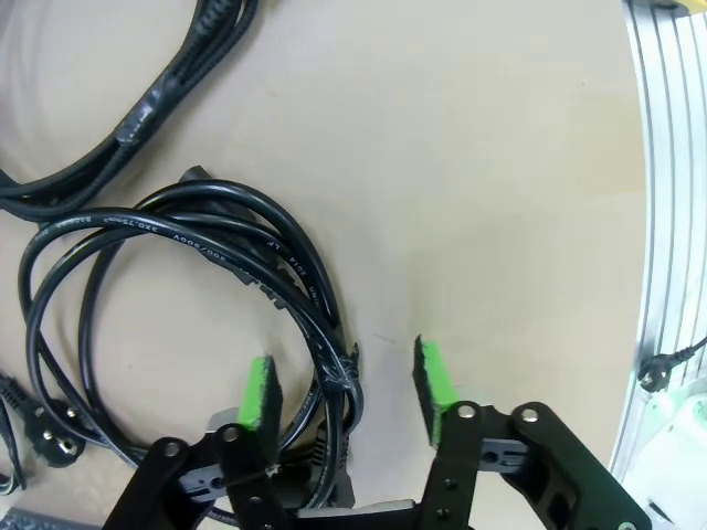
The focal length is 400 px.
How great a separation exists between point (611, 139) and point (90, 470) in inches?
13.25

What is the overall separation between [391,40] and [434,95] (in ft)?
0.09

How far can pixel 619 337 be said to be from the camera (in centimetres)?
17.1

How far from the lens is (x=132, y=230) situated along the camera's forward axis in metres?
0.13

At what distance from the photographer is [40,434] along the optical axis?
0.15 m

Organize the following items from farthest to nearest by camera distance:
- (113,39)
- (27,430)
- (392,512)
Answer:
(27,430) → (113,39) → (392,512)

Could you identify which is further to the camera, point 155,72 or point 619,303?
point 619,303

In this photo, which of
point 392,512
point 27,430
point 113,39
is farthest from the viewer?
point 27,430

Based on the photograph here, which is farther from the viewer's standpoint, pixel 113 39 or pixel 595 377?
pixel 595 377

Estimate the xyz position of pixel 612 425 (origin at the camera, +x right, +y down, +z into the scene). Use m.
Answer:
(0.152, 0.091, 0.190)

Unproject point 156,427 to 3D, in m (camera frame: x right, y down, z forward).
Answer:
(-0.103, 0.081, 0.179)

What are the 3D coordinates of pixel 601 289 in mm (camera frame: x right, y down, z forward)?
(115, 9, 162)

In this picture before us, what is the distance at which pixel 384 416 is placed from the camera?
0.18m

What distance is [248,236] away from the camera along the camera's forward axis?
0.451 ft

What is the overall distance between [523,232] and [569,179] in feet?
0.10

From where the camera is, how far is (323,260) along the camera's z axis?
0.508 ft

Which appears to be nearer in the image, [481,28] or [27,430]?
[481,28]

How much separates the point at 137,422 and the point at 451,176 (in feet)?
0.63

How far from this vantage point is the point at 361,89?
136mm

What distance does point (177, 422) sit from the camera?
0.582 feet

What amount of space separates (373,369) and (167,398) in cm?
10.1

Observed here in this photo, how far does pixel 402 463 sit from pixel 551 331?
9.8 cm

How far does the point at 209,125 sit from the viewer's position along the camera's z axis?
5.42 inches
